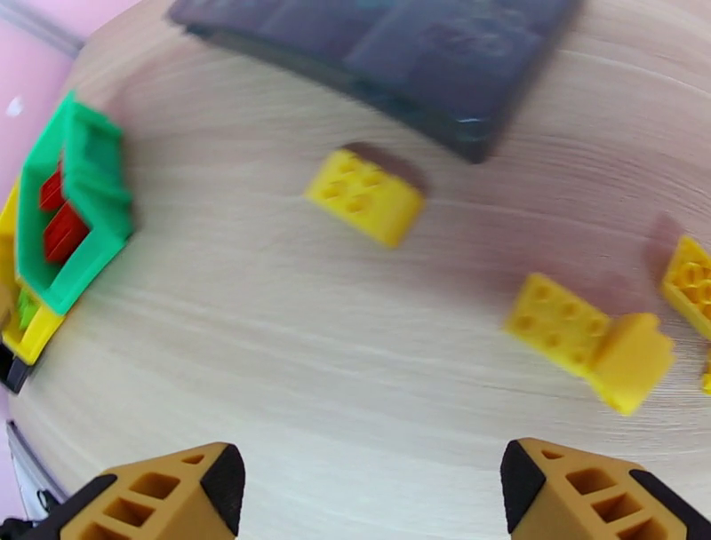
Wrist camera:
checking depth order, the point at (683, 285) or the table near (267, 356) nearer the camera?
the point at (683, 285)
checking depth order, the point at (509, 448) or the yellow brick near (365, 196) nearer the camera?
the point at (509, 448)
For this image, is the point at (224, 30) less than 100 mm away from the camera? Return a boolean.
false
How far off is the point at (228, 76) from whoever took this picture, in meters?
0.257 m
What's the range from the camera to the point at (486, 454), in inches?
7.0 in
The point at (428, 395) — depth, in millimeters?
190 mm
